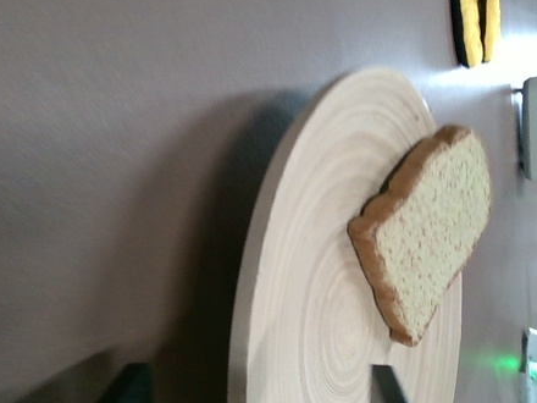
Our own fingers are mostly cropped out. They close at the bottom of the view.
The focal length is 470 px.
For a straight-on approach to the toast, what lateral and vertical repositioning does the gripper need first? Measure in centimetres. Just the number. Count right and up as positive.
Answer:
+10.8, +4.1
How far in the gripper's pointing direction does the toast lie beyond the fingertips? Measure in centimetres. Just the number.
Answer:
17.1
